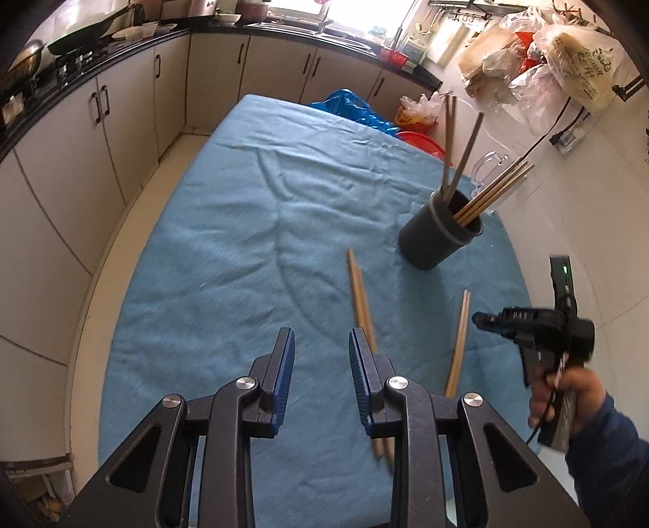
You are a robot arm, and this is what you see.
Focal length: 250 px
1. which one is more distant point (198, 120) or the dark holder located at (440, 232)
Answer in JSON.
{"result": "point (198, 120)"}
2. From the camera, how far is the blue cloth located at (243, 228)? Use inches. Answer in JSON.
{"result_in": 10.7}
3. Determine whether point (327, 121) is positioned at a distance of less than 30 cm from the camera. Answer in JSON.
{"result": false}
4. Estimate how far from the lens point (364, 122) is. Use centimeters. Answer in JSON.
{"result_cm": 69.1}
